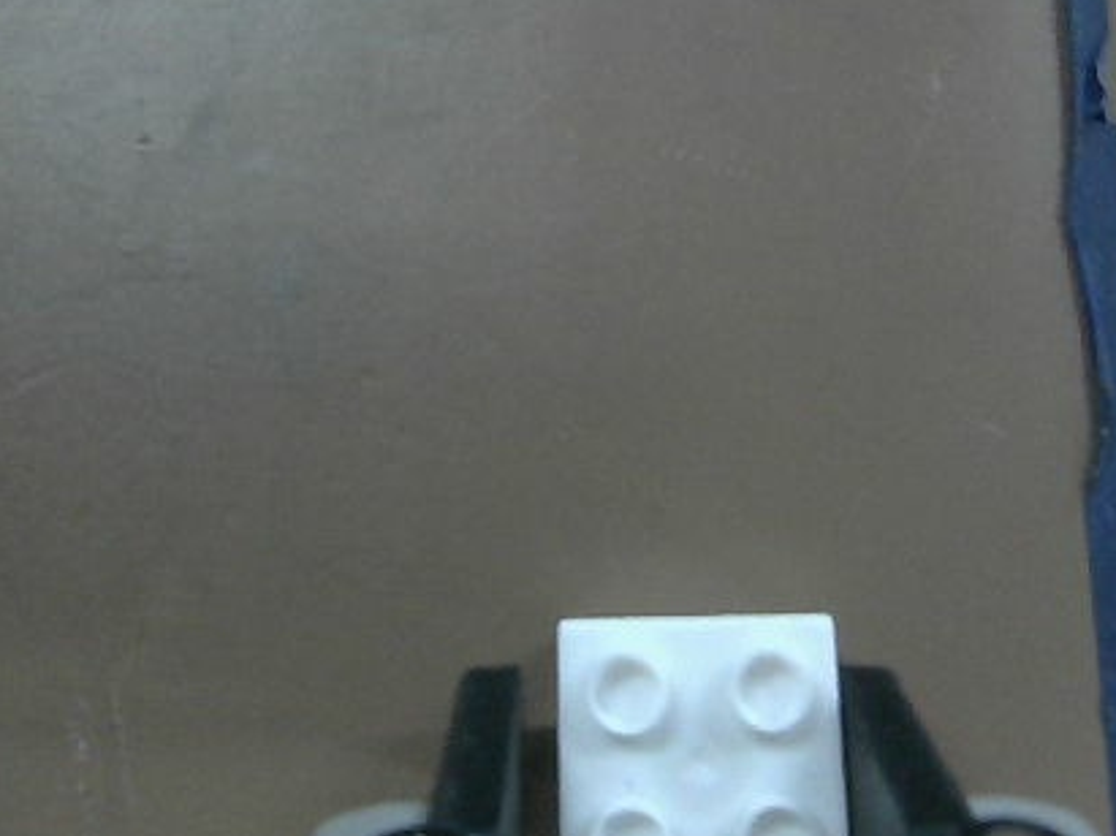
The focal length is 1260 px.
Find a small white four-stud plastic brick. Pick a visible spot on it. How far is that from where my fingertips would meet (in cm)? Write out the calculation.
Where the fingertips would meet: pixel (679, 753), depth ≈ 16.0 cm
Small white four-stud plastic brick: pixel (701, 745), depth ≈ 14.0 cm
Ahead = object depth - fingertip depth = 14.0 - 16.0 = -2.0 cm
Right of the fingertips ≈ 0.1 cm
Down from the fingertips ≈ -0.8 cm
Total distance = sqrt(ahead^2 + right^2 + down^2) = sqrt((-2.0)^2 + 0.1^2 + (-0.8)^2) = 2.2 cm
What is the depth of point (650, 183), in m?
0.174
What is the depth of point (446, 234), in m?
0.173
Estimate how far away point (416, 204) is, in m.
0.174
